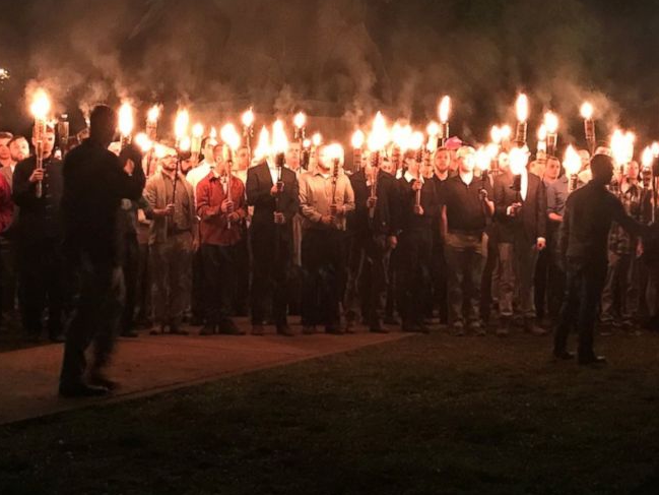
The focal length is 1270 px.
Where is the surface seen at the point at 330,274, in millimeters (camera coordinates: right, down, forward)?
(11, 305, 14122)

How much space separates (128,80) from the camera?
27230 millimetres

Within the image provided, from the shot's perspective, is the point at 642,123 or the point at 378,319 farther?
the point at 642,123

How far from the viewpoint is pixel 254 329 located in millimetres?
13887

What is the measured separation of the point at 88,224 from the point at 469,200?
20.2ft

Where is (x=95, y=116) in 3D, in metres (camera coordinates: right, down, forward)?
(-1.70, -0.95, 9.18)

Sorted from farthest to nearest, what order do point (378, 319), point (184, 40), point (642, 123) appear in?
point (642, 123) → point (184, 40) → point (378, 319)

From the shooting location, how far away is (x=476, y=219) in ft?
46.6

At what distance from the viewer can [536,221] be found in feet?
48.9

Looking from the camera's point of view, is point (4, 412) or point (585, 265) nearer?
point (4, 412)

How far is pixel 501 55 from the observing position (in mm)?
34463

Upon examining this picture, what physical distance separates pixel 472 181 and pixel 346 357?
3.50 m

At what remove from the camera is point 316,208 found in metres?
13.9

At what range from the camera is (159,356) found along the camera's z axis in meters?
11.4

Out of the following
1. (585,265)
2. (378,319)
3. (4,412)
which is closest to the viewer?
(4,412)

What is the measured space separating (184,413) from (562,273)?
25.9ft

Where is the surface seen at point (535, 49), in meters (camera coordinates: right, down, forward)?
(5.65, -5.43, 34.86)

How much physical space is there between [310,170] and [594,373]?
14.2ft

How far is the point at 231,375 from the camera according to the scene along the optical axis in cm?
1036

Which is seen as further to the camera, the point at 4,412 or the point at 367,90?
the point at 367,90

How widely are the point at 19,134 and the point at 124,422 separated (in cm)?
1839

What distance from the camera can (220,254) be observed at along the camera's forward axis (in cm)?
1382

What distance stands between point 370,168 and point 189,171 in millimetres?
2270
